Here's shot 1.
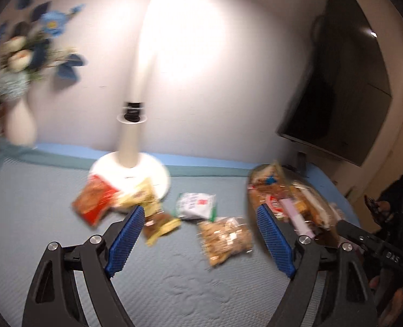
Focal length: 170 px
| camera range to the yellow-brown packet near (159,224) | 22.5 cm |
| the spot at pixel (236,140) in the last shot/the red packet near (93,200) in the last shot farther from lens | the spot at pixel (236,140) in the last shot |
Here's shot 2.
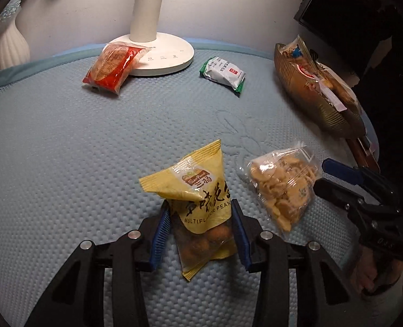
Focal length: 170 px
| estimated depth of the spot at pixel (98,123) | 14.7 cm |
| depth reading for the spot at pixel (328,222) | 17.3 cm |
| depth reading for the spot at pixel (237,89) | 21.9 cm |
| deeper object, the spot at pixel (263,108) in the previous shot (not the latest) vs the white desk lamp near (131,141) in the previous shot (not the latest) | the spot at pixel (263,108) in the previous shot (not the latest) |
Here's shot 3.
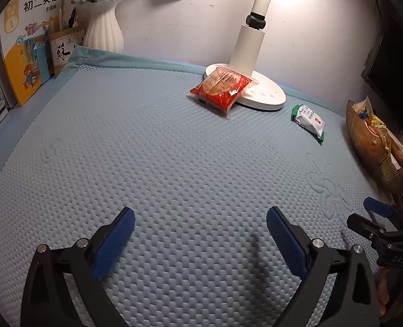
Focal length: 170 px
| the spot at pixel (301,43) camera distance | 27.1 cm |
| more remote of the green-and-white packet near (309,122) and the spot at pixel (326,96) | the spot at pixel (326,96) |
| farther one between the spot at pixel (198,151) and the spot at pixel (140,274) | the spot at pixel (198,151) |
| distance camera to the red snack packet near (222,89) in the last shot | 19.3 cm |
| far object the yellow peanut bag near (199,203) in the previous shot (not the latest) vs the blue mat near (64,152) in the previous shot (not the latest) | the blue mat |
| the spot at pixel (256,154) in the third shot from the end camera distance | 51.4 cm |
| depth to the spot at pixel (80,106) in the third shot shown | 17.3 cm |
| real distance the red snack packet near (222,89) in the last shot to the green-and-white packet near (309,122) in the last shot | 15.1 cm |
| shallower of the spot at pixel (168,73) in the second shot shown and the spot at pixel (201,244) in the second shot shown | the spot at pixel (201,244) in the second shot shown |
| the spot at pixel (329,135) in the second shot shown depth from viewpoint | 26.8 cm |
